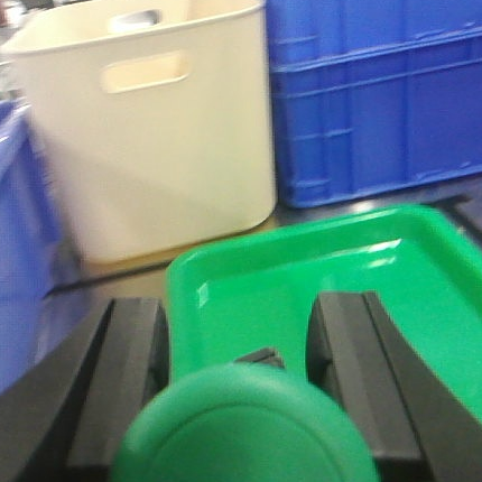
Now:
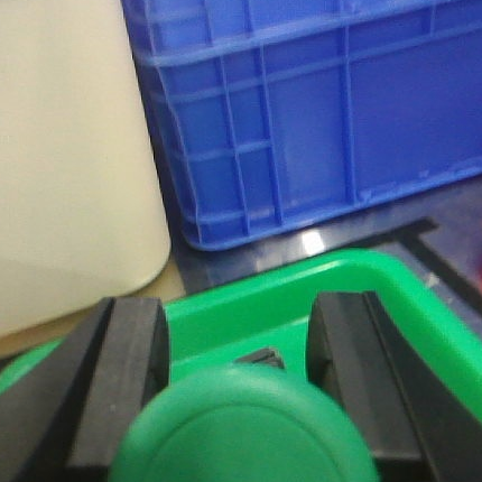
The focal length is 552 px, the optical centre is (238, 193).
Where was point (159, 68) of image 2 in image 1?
[279, 74]
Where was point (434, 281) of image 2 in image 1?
[463, 230]
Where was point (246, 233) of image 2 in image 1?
[328, 196]
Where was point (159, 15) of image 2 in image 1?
[284, 38]
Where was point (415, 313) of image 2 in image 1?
[447, 241]
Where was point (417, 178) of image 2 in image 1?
[460, 167]
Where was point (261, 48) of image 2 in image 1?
[350, 63]
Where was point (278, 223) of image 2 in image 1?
[352, 191]
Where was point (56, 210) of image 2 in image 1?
[208, 163]
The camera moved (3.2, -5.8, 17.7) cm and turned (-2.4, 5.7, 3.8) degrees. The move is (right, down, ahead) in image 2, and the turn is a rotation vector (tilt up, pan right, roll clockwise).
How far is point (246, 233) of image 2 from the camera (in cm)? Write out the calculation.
Same point in image 1: (328, 196)
Lens distortion: small
Without the rotation = (328, 196) rotated by (2.4, -5.7, -3.8) degrees = (272, 169)
Parallax in y = 169 - 233 = -64 px
Pixels from centre = 169 - 193 = -24 px
Depth = (focal length * move down - pixels from centre * move ahead) / parallax = (552 * (-5.8) - (-24) * 17.7) / (-64) = (-3201.6 - (-424.8)) / (-64) = -2776.8 / (-64) = 43.4 cm
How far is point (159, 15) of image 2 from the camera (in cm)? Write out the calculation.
Same point in image 1: (284, 38)
Lens distortion: small
Without the rotation = (284, 38) rotated by (2.4, -5.7, -3.8) degrees = (218, 12)
Parallax in x = 218 - 159 = 59 px
Pixels from centre = 218 - 238 = -20 px
Depth = (focal length * move right - pixels from centre * move ahead) / parallax = (552 * 3.2 - (-20) * 17.7) / 59 = (1766.4 - (-354)) / 59 = 2120.4 / 59 = 35.9 cm
